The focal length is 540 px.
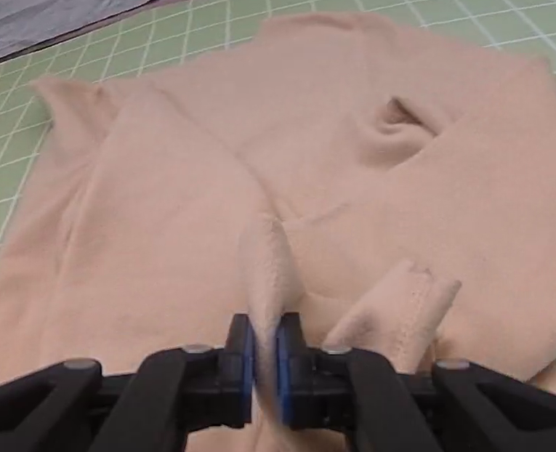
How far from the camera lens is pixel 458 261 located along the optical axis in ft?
0.627

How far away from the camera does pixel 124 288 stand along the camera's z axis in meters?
0.229

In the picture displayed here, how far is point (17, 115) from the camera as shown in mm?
433

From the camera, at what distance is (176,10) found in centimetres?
50.2

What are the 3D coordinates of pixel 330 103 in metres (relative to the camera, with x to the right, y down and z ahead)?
(0.032, -0.073, 0.319)

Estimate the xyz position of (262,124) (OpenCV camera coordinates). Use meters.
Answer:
(-0.009, -0.061, 0.321)

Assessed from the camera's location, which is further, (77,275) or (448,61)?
(448,61)

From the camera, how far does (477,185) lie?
212 millimetres

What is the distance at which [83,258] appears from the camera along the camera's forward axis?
0.236 m

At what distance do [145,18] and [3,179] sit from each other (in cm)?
23.6

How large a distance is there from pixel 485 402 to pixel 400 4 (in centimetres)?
39.2

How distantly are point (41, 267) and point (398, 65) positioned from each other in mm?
245

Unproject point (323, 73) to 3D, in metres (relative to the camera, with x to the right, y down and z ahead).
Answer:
(0.030, -0.099, 0.345)

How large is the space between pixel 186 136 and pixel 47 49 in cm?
34.6

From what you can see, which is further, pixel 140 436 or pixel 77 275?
pixel 77 275

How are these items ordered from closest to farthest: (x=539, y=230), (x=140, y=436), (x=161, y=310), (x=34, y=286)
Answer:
(x=140, y=436) < (x=539, y=230) < (x=161, y=310) < (x=34, y=286)

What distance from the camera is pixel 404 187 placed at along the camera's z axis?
0.226m

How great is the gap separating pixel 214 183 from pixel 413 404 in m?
0.200

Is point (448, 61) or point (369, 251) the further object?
point (448, 61)

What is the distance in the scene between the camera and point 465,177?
8.65 inches

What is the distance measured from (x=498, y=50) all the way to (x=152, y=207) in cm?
23.1

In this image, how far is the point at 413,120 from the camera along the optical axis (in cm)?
27.5

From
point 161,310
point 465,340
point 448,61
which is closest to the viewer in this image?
point 465,340
